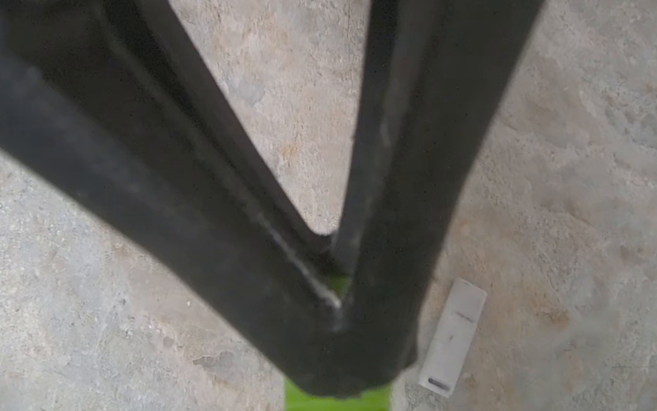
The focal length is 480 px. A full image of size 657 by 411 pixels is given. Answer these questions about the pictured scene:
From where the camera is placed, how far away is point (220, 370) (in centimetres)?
24.4

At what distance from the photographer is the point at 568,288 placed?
281 mm

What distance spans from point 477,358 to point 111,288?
0.193 metres

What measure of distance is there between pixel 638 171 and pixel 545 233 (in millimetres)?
74

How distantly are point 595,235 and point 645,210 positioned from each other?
0.126ft

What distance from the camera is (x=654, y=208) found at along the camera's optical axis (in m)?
0.294

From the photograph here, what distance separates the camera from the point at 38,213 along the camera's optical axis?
0.763 ft

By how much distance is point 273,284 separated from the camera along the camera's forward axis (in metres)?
0.064

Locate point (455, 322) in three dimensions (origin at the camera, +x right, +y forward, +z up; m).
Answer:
(0.067, 0.261, -0.057)

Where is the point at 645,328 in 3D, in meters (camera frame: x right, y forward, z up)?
(0.187, 0.288, -0.066)

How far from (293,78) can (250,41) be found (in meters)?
0.029

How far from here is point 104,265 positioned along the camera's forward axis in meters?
0.237

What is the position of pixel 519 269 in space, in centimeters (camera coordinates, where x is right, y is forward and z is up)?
(10.9, 27.7, -3.3)

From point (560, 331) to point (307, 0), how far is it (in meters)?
0.226

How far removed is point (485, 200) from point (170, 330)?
180 millimetres

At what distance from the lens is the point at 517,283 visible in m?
0.276

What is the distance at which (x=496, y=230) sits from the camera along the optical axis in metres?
0.276

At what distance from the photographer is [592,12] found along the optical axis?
0.296m
